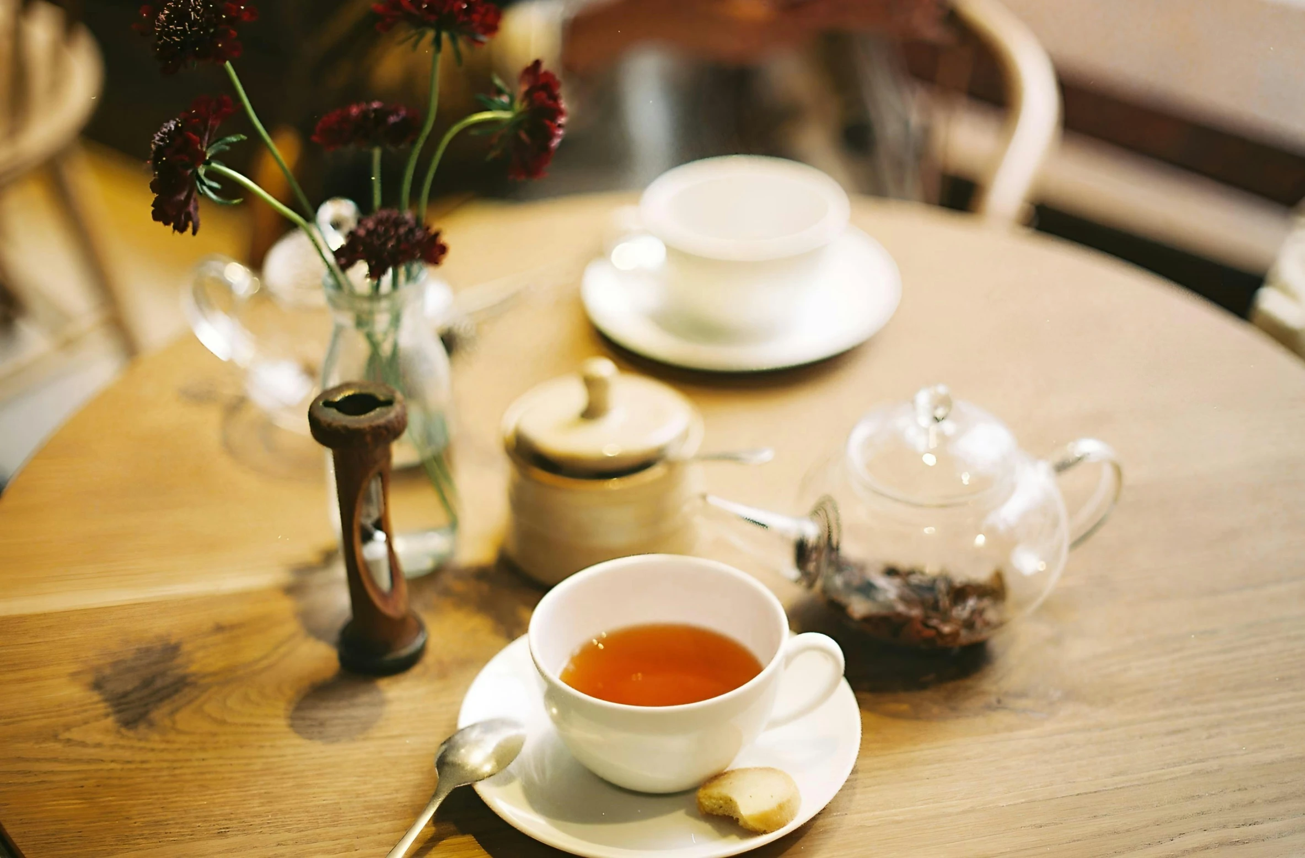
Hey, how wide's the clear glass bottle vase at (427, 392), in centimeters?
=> About 6 cm across.
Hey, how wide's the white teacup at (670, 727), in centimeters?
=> About 12 cm across.
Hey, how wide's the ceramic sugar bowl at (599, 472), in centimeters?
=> About 10 cm across.
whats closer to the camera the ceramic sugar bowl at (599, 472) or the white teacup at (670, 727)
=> I'd say the white teacup.
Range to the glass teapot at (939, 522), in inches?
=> That's 26 in.
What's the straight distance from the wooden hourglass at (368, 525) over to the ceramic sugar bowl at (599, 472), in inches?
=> That's roughly 4 in.
